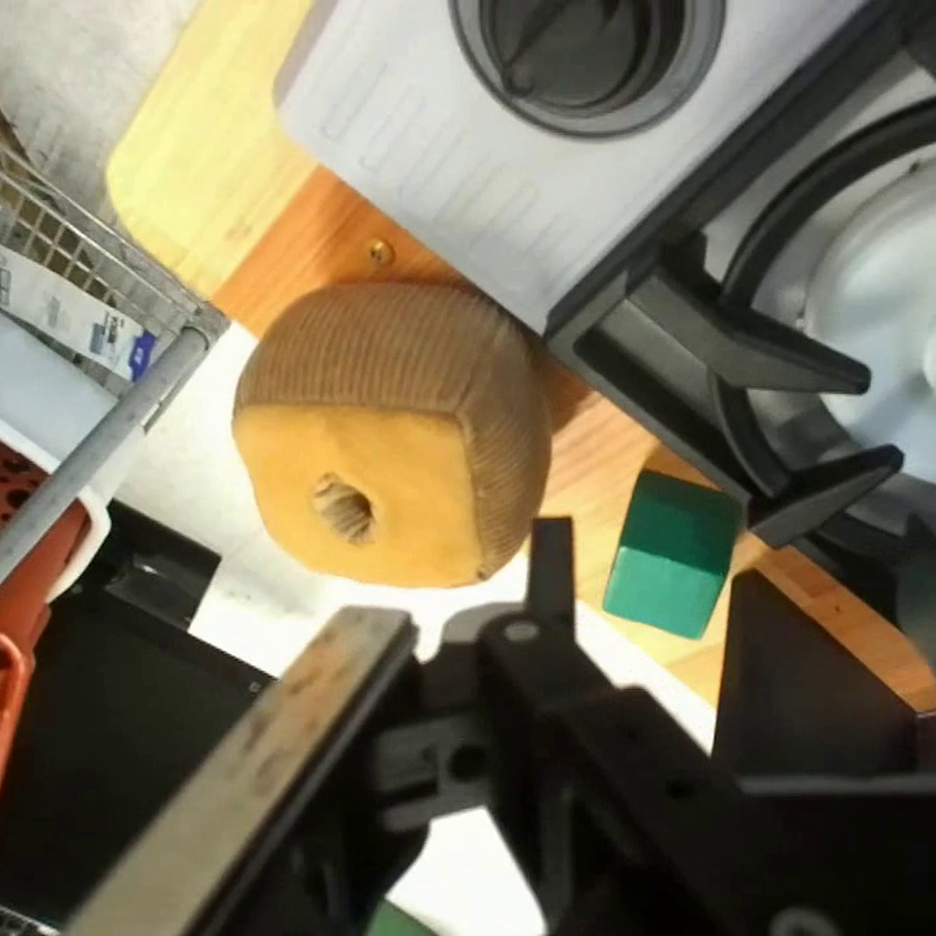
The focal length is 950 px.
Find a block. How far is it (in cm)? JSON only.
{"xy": [679, 534], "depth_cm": 23.6}
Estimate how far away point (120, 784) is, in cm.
117.7
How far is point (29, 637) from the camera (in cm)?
81.0
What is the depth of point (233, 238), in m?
0.24
